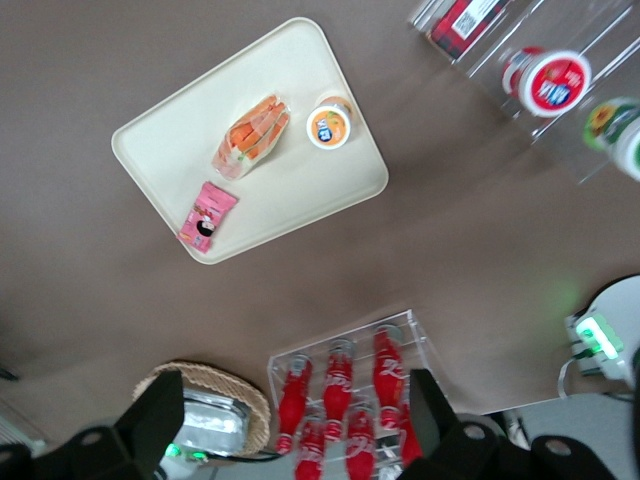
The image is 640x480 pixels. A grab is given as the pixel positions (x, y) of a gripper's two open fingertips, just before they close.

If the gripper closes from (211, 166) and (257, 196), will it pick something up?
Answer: No

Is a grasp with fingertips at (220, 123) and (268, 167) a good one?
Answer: Yes

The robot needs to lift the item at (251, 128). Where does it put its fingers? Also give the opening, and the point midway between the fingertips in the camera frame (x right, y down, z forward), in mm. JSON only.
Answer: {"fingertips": [[220, 137], [260, 166]], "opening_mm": 63, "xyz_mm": [-111, -118, 511]}

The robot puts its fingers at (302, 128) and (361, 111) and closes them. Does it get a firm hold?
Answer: Yes

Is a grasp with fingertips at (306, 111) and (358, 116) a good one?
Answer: Yes

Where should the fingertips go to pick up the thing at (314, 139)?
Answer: [[305, 108], [356, 134]]

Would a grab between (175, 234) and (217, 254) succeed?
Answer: No

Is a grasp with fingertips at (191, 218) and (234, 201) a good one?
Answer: No

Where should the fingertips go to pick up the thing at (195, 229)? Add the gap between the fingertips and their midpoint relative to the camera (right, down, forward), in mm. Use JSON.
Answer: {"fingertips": [[189, 204], [227, 227]], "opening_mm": 73, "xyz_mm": [-194, -41, 646]}

